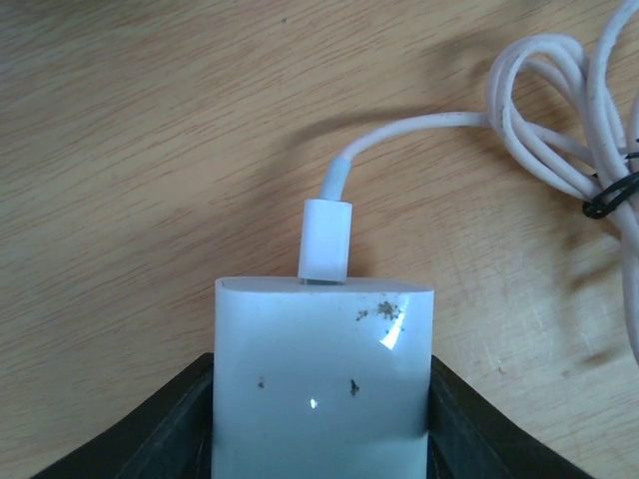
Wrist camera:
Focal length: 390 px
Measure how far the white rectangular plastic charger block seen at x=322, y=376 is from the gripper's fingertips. Approximately 1.0 in.
